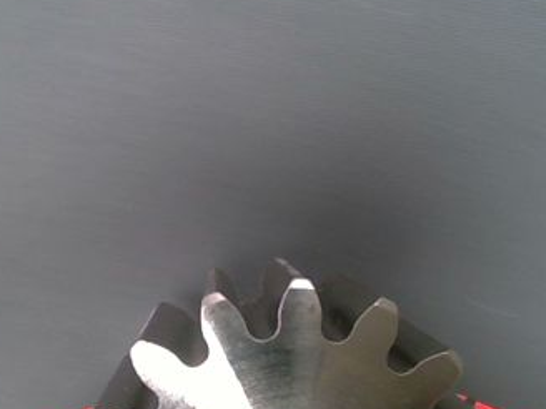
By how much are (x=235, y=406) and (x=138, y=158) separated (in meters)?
0.049

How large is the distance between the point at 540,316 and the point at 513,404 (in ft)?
0.058

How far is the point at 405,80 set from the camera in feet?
0.379

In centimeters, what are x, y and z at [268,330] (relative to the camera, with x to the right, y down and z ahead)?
(-0.1, 1.5, 7.4)

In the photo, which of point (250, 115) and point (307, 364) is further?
point (250, 115)

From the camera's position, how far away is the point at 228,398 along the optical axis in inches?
2.78

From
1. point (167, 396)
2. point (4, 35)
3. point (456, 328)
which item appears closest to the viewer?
point (167, 396)

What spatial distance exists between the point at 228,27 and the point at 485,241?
6.0 cm

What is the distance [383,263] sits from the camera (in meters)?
0.116

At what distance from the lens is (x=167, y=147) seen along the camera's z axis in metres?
0.106

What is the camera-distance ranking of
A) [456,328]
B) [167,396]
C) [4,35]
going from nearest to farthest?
[167,396] < [4,35] < [456,328]

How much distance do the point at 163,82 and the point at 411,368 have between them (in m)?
0.061

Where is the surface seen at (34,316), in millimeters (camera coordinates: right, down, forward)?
(-40, 19, 104)

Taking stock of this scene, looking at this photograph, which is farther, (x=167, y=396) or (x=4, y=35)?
(x=4, y=35)

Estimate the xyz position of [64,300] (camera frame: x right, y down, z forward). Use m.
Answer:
(-0.035, 0.016, 0.104)

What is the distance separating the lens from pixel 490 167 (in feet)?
0.392

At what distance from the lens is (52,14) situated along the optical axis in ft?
0.338

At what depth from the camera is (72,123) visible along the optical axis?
0.102m

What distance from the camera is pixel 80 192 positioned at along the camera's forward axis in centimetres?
10.3

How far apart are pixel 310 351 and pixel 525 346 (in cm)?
6.7

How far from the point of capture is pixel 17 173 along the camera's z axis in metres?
0.102

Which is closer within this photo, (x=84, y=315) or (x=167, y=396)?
(x=167, y=396)

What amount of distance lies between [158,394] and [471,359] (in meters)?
0.071
